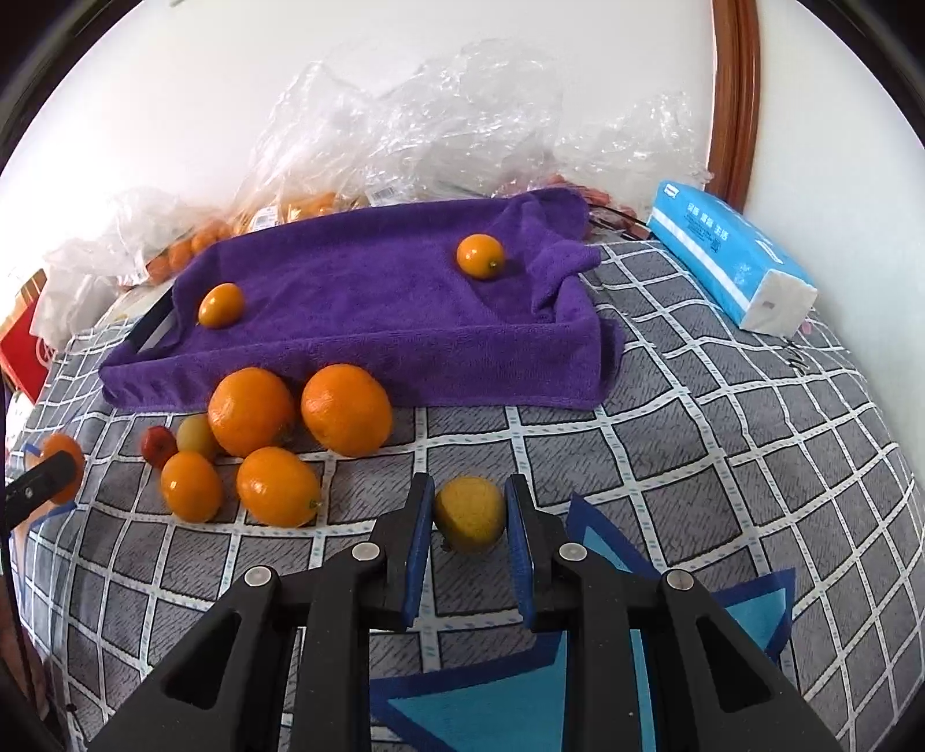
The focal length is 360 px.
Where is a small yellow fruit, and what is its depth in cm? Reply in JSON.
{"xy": [470, 513], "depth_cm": 10.1}
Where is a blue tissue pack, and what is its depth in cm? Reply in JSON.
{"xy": [732, 261], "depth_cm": 18.8}
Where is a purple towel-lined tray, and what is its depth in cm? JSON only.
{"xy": [370, 342], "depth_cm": 14.7}
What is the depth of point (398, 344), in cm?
14.8
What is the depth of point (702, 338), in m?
0.181
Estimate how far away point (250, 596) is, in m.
0.056
